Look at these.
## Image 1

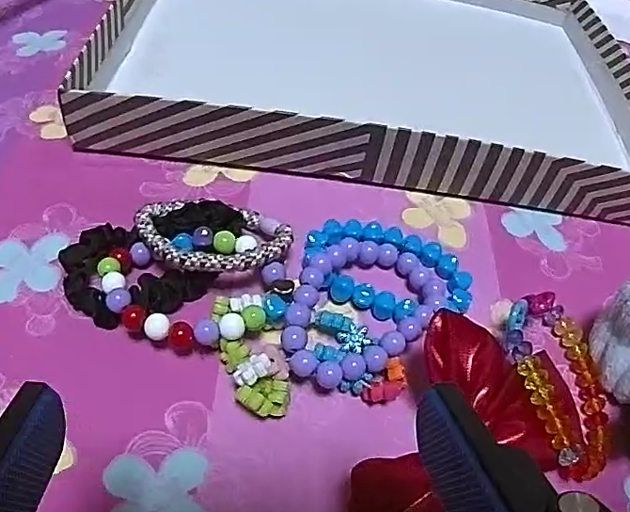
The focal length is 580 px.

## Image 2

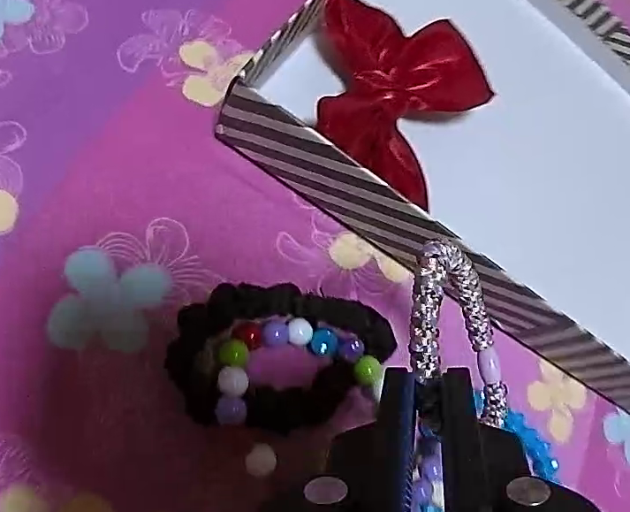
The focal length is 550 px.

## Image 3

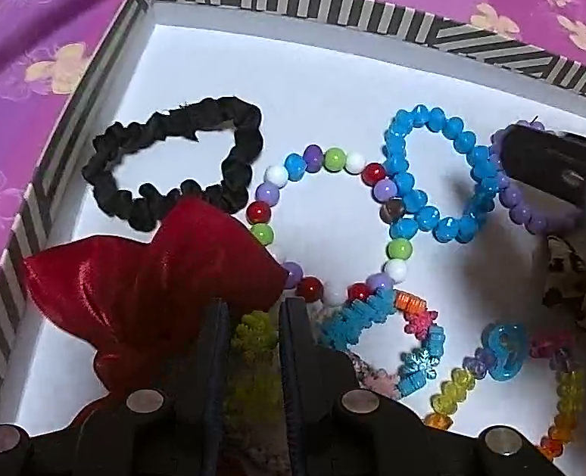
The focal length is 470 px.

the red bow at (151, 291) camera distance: 143 mm
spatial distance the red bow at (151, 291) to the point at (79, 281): 24 mm
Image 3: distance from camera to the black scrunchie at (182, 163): 189 mm
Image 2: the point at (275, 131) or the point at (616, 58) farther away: the point at (616, 58)
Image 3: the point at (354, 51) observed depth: 226 mm
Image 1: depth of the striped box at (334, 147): 261 mm
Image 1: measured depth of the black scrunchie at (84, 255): 215 mm
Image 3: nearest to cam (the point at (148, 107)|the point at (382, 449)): the point at (382, 449)
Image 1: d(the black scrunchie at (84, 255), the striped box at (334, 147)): 120 mm
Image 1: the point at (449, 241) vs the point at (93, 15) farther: the point at (93, 15)
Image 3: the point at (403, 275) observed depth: 179 mm
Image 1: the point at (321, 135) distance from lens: 255 mm
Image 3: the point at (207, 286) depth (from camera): 147 mm
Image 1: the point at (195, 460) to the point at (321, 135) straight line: 148 mm
